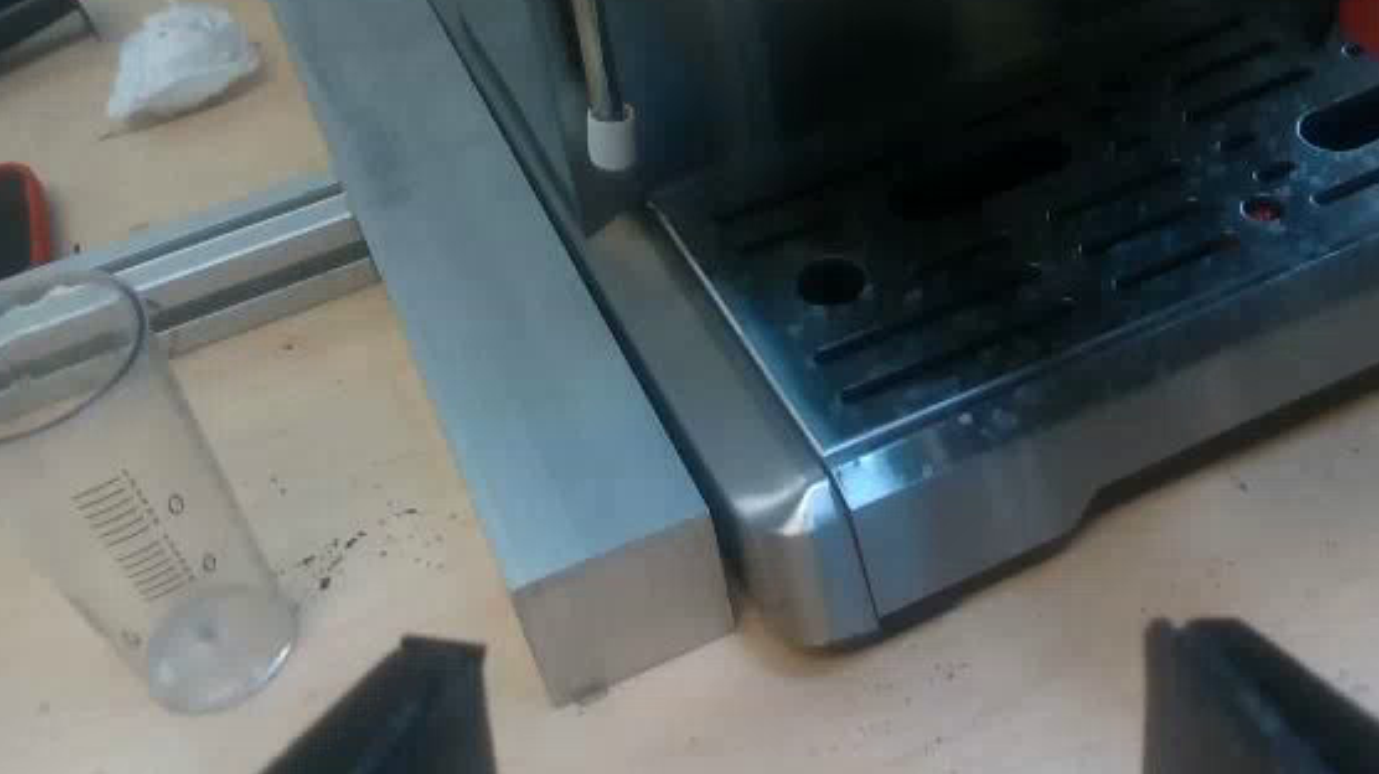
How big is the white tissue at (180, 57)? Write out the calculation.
Physical size ≈ 5.4 cm
Edge pixels: (110, 97), (240, 24)
Size in pixels = √((240 − 110)² + (97 − 24)²) = 149 px
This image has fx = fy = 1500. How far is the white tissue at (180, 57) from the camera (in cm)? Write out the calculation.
Depth = focal length × physical size / size in pixels = 1500 × 5.4 / 149 = 54.4 cm
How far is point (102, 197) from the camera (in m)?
0.55
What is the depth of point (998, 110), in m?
0.44
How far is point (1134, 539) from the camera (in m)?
0.40
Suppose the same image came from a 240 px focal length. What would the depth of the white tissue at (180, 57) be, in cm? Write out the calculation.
Depth = focal length × physical size / size in pixels = 240 × 5.4 / 149 = 8.7 cm
